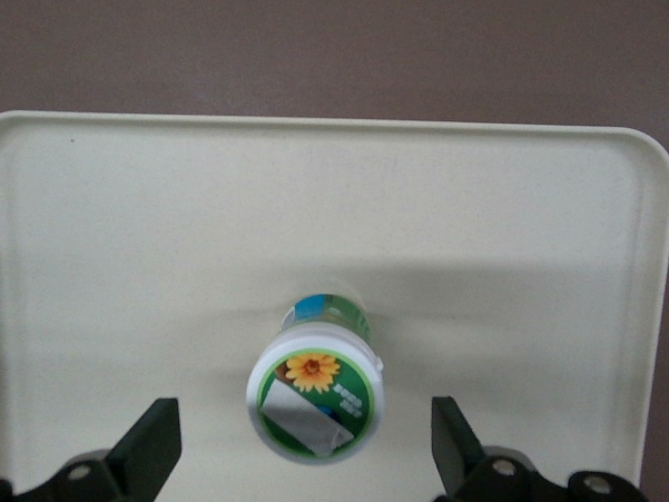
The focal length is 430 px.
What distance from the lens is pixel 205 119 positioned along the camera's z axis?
0.233 metres

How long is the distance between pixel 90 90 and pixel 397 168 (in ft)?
0.583

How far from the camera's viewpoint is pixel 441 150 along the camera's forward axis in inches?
9.35

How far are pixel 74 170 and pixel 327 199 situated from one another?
0.478 feet

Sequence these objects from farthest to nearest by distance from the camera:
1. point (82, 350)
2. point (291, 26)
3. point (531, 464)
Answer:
point (82, 350) > point (291, 26) > point (531, 464)

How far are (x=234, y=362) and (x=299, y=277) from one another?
2.54 inches

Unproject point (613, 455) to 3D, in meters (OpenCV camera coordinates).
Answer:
(0.168, 0.123, 0.255)

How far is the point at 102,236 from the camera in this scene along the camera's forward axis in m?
0.246

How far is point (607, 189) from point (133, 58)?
0.899 feet

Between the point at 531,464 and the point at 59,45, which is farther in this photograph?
the point at 59,45

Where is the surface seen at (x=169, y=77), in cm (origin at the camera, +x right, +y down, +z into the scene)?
(-9.2, -9.7, 23.7)

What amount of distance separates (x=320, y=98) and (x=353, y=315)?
120 millimetres

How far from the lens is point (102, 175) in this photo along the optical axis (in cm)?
24.3

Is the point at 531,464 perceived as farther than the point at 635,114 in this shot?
No

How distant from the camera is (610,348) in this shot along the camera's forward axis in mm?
248

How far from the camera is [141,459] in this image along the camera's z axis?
0.364 feet

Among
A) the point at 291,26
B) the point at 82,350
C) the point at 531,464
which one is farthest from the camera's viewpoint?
the point at 82,350

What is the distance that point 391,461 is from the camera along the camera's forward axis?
0.259 meters

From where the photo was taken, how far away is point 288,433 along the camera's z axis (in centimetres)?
16.8

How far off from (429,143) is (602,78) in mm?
101

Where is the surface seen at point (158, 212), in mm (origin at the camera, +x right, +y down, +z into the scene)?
(-100, -22, 244)

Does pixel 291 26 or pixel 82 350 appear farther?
pixel 82 350

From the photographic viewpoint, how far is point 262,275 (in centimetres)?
24.7
